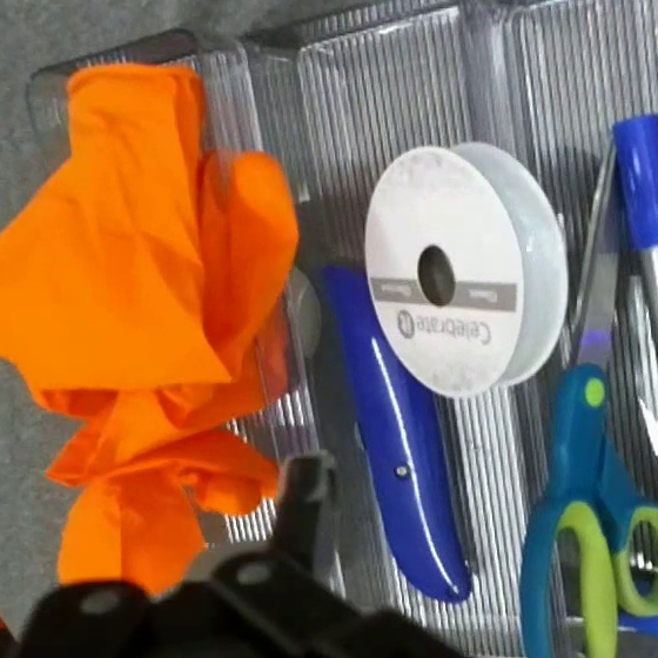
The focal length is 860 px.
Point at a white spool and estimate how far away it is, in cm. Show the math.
Location: (462, 220)
Opposite edges: (442, 148), (494, 387)
Size in pixels = √((494 − 442)² + (387 − 148)²) = 245 px
Physical size ≈ 7.5 cm
Distance from the camera = focal length × physical size / size in pixels = 860 × 7.5 / 245 = 26.3 cm
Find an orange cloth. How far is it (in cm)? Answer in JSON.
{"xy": [118, 294], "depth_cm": 25.2}
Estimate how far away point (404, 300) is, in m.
0.296
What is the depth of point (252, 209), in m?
0.270
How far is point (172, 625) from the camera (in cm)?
11.2
